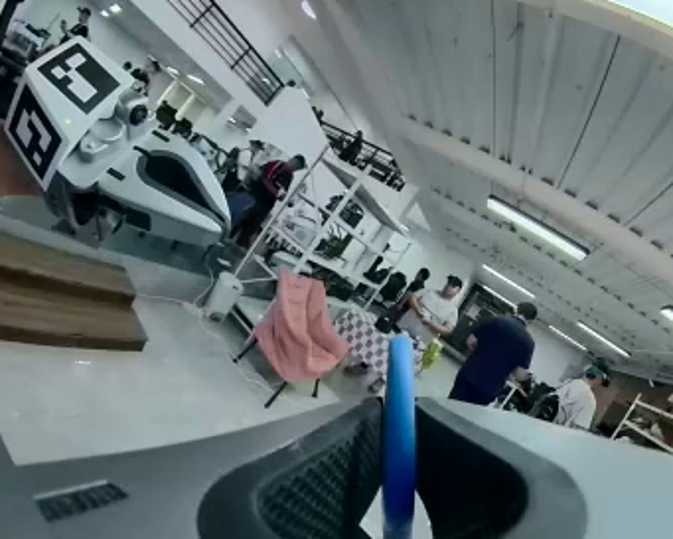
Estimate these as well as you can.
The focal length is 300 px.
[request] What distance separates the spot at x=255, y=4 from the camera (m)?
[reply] Around 6.46 metres.
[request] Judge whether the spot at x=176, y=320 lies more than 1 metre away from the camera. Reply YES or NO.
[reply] YES
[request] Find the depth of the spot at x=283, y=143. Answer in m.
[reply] Depth: 8.40 metres.
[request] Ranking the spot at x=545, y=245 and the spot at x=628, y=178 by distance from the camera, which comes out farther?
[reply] Farther: the spot at x=545, y=245
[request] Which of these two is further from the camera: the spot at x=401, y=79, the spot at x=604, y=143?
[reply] The spot at x=401, y=79.
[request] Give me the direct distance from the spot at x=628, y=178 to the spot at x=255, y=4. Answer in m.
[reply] Roughly 9.34 metres in a straight line.
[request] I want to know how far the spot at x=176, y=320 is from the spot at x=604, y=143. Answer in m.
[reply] Just about 3.80 metres.
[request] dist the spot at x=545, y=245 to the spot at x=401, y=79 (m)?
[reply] I get 3.28 metres.
